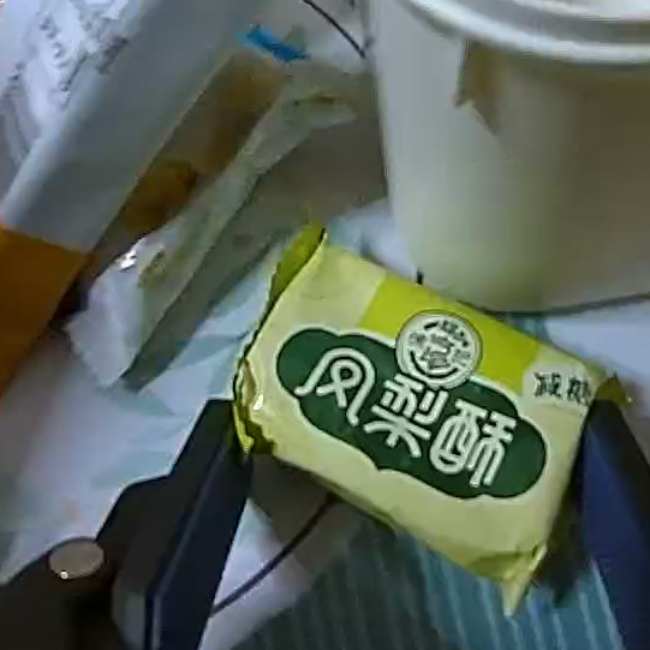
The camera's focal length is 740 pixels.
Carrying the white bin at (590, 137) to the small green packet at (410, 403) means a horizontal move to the left in the frame.
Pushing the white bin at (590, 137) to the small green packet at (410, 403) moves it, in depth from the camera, farther
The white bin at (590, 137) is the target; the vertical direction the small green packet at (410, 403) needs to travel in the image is up.
